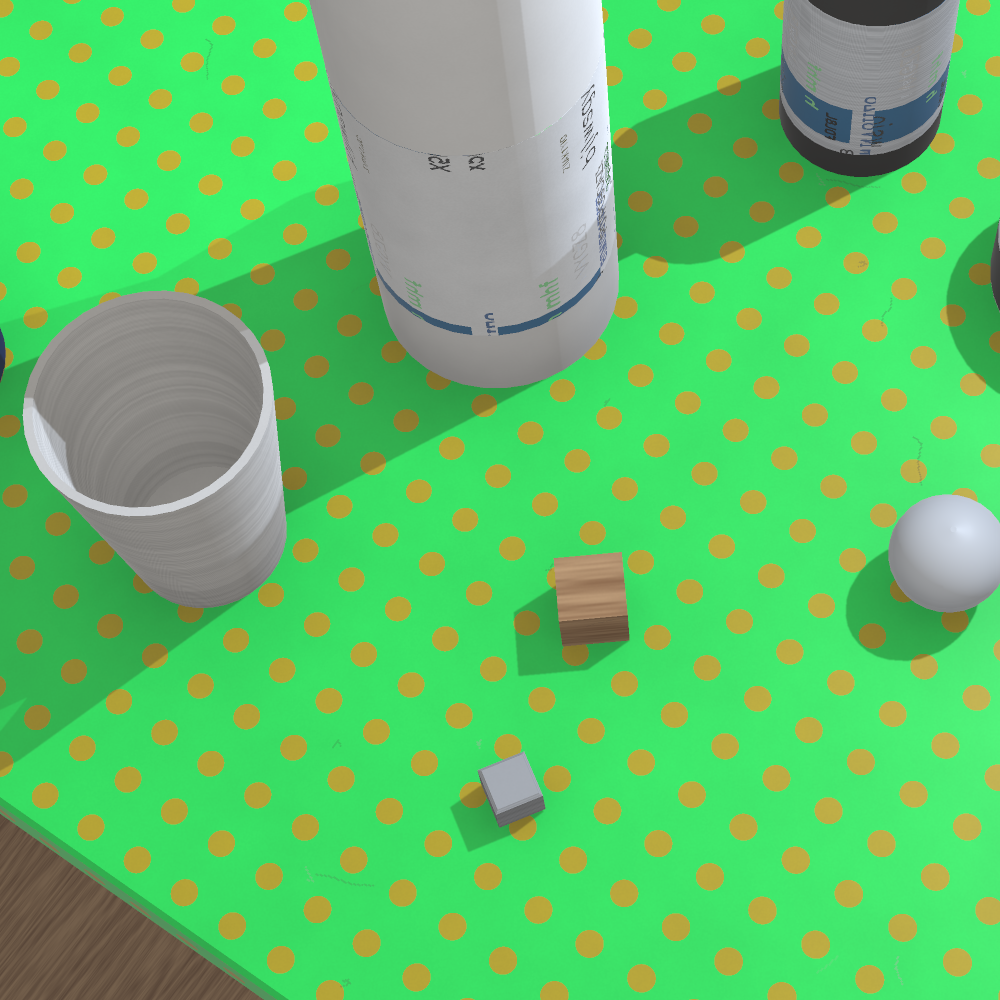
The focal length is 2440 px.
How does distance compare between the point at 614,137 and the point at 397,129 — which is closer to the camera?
the point at 397,129

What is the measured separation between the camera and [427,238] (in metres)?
0.797

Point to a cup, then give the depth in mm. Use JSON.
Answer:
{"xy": [165, 438], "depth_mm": 858}

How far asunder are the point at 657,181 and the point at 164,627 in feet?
0.817

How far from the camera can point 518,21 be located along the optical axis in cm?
69.3

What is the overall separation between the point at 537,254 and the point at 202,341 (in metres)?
0.114

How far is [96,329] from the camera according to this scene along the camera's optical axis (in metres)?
0.796

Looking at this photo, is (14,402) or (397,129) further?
(14,402)

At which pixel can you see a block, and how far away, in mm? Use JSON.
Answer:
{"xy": [511, 789], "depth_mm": 806}

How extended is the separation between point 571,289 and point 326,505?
0.388ft

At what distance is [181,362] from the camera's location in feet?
2.696

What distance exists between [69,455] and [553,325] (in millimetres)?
174

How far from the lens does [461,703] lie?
83.7cm

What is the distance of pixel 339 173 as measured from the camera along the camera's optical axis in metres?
0.930

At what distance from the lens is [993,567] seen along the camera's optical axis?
0.810 meters

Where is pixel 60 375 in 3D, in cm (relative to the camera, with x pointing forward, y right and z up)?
(79.4, -14.3, 4.0)

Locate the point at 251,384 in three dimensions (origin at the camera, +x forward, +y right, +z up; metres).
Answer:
(0.807, -0.082, 0.038)

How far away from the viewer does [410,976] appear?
79.9 centimetres
